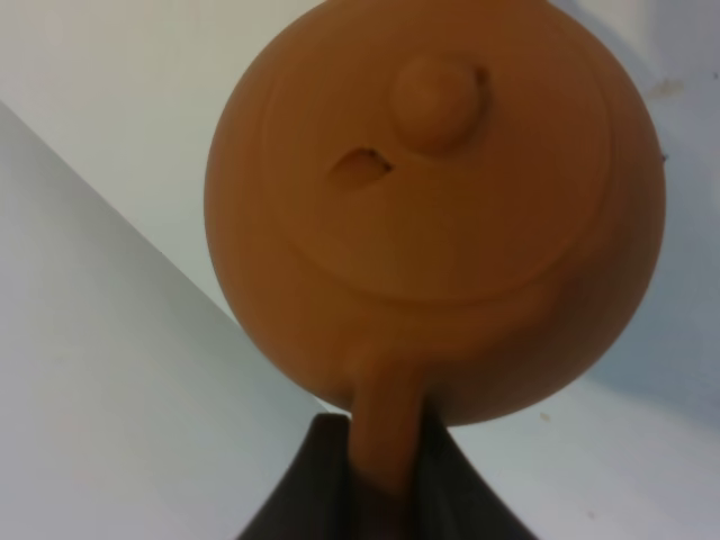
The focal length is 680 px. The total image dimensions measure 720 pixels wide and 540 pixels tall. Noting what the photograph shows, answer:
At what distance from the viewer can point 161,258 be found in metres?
0.450

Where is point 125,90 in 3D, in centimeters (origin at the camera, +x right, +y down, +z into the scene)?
(-12.2, -9.2, 35.9)

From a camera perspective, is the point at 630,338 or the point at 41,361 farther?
the point at 41,361

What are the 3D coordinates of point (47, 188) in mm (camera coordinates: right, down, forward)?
(-219, -56, 485)

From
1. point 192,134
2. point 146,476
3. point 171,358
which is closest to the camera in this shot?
point 192,134

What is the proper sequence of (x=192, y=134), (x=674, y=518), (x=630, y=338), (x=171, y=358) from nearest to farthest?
(x=630, y=338) < (x=674, y=518) < (x=192, y=134) < (x=171, y=358)

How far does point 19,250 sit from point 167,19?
0.235 meters

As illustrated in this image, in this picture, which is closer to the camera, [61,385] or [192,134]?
[192,134]

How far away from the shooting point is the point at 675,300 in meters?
0.204

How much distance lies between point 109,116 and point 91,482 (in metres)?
0.207

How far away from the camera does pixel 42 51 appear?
0.399m

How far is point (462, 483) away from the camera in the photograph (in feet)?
0.267

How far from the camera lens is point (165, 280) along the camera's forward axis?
46.3cm

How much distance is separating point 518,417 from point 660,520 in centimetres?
6.3

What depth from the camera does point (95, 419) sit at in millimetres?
412

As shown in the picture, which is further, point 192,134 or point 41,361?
point 41,361

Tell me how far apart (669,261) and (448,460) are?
138 millimetres

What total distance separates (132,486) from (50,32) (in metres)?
0.259

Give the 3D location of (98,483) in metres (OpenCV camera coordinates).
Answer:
(-0.149, 0.123, 0.394)

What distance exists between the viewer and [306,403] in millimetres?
437

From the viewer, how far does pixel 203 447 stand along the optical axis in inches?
16.31

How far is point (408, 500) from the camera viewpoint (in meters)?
0.092

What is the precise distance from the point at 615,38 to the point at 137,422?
1.137ft
